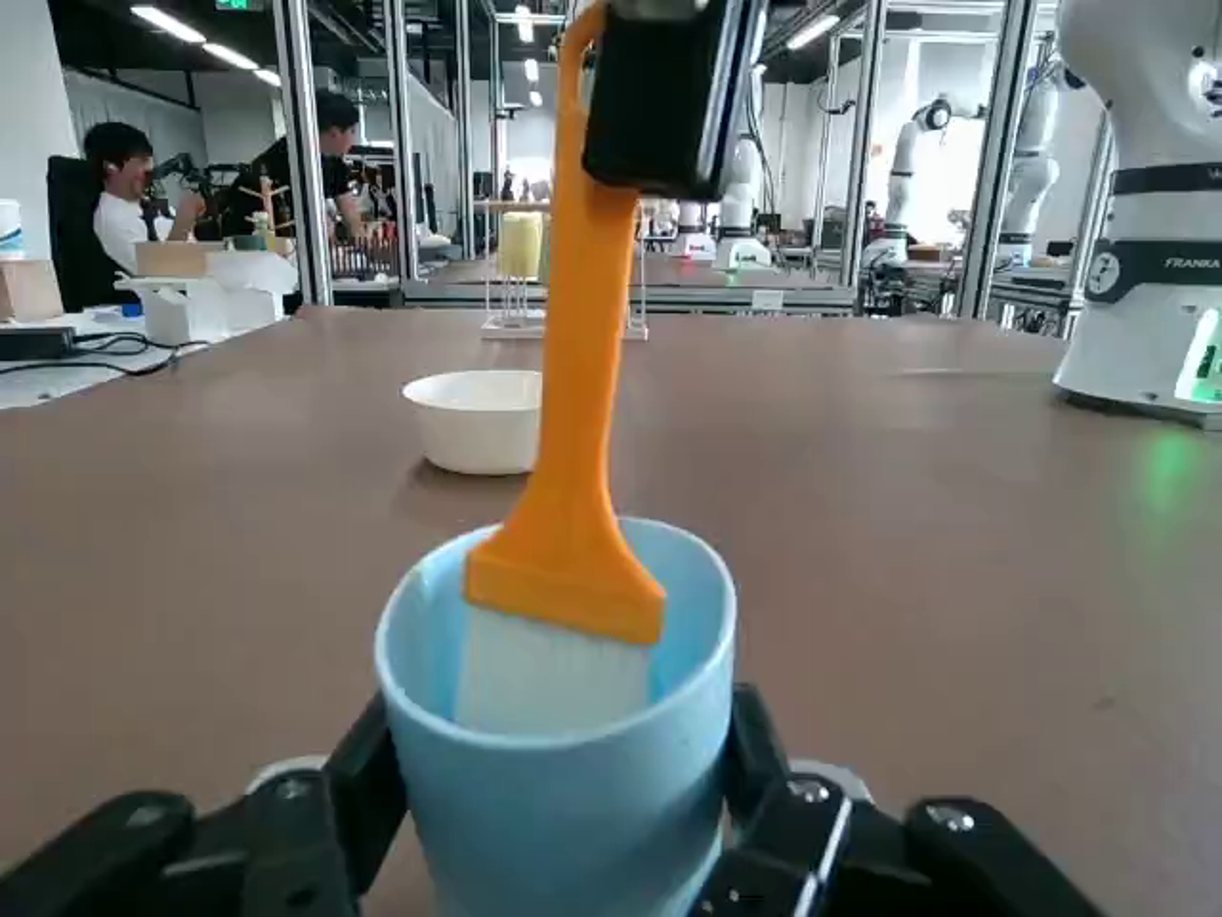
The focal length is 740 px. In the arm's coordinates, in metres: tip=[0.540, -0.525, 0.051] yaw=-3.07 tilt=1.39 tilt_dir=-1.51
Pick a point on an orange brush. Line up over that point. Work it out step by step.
Orange brush: pixel (571, 442)
Spot straight below the gripper: (575, 709)
Error right in the image ~ 0.001 m
Error up in the image ~ -0.015 m (as if seen from straight overhead; perspective puts the point's pixel above the landing spot)
Image right, in the arm's axes = (cos(yaw), sin(yaw)) = (cos(-3.07), sin(-3.07)) = (-0.997, -0.072)
Image up, in the arm's axes = (-sin(yaw), cos(yaw)) = (0.072, -0.997)
Move = error right * image right + error up * image up = 0.001 * (-0.997, -0.072) + (-0.015) * (0.072, -0.997) = (-0.002, 0.015) m
Target = tip + move = (0.540, -0.525) + (-0.002, 0.015) = (0.538, -0.510) m
Length of the move = sqrt((-0.002)**2 + 0.015**2) = 0.015 m
Lined up before the move (within 0.02 m)? 0.015 < 0.02, so yes
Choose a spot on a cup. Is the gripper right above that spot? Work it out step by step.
Cup: pixel (560, 747)
Spot straight below the gripper: (575, 709)
Error right in the image ~ 0.002 m
Error up in the image ~ -0.048 m
Image right, in the arm's axes = (cos(yaw), sin(yaw)) = (cos(-3.07), sin(-3.07)) = (-0.997, -0.072)
Image up, in the arm's axes = (-sin(yaw), cos(yaw)) = (0.072, -0.997)
Move = error right * image right + error up * image up = 0.002 * (-0.997, -0.072) + (-0.048) * (0.072, -0.997) = (-0.005, 0.048) m
Target = tip + move = (0.540, -0.525) + (-0.005, 0.048) = (0.535, -0.477) m
Length of the move = sqrt((-0.005)**2 + 0.048**2) = 0.048 m
Lined up (within 0.02 m)? 0.048 >= 0.02, so no
